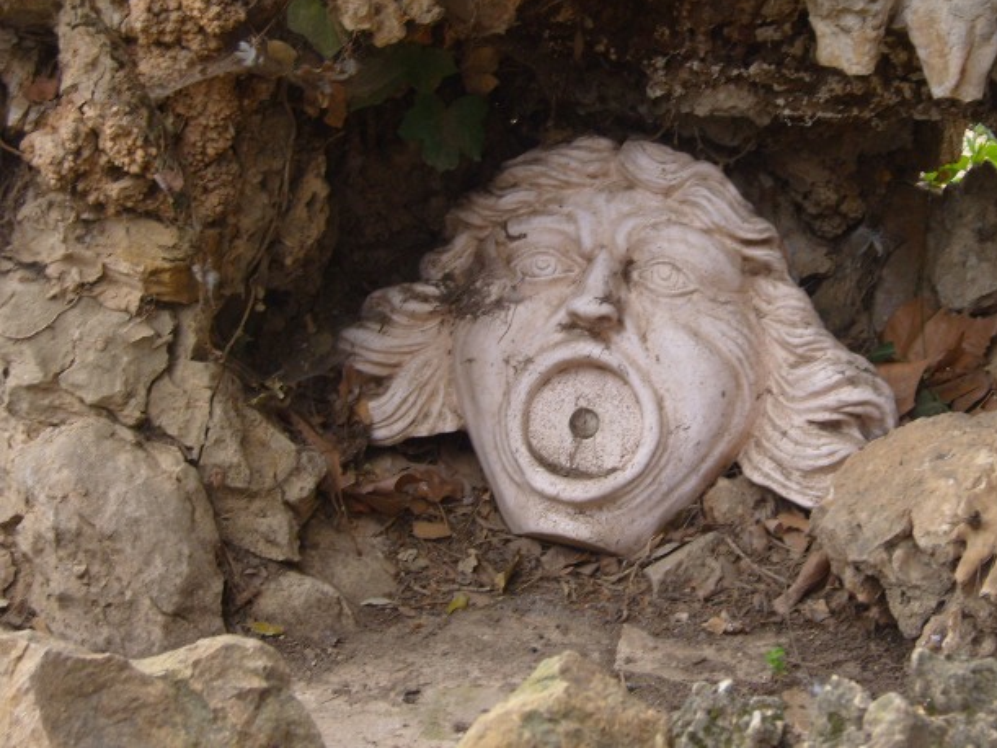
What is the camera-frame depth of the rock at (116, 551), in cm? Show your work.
Opposite edges: (108, 419), (108, 651)
Actual size parallel to the image plane ≈ 18.9 cm
Size in the image = 651 - 419 = 232 px
Focal length ≈ 2370 px
Depth = focal length * actual size / size in the image = 2370 * 18.9 / 232 = 193.1 cm
